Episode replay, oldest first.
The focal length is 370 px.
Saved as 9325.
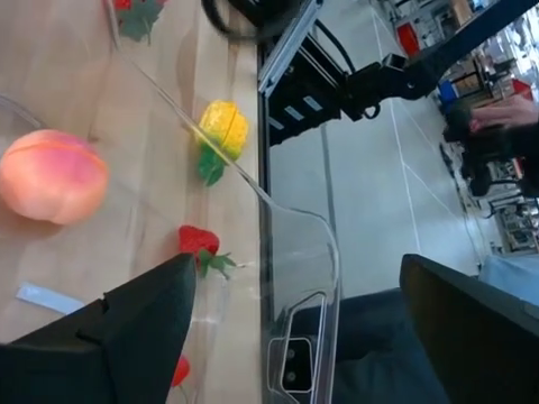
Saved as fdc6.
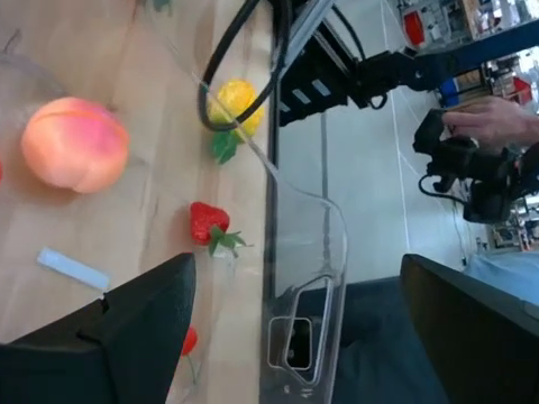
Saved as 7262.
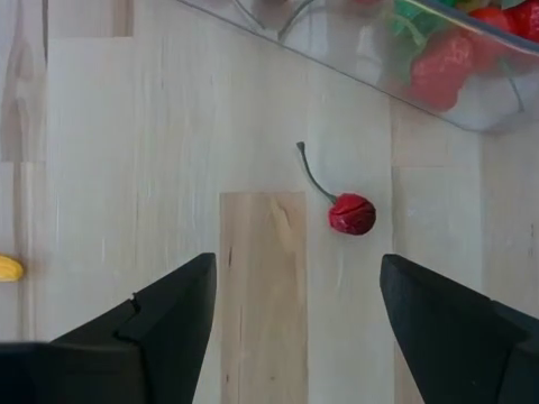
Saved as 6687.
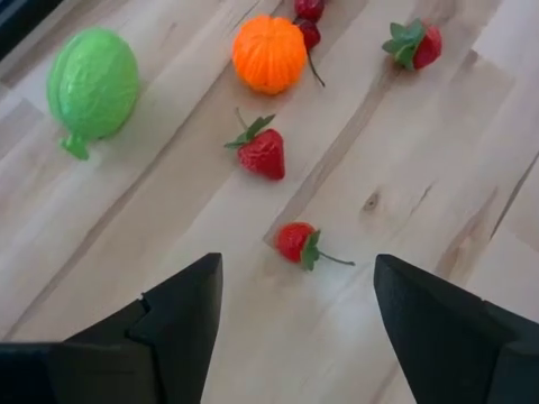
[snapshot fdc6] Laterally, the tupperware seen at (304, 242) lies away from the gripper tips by 1.3 in right.
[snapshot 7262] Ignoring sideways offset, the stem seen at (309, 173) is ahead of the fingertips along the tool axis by 3.2 in.
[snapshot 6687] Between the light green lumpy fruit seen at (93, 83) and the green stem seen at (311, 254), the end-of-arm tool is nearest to the green stem.
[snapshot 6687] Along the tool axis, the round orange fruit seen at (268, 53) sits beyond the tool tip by 6.3 in.
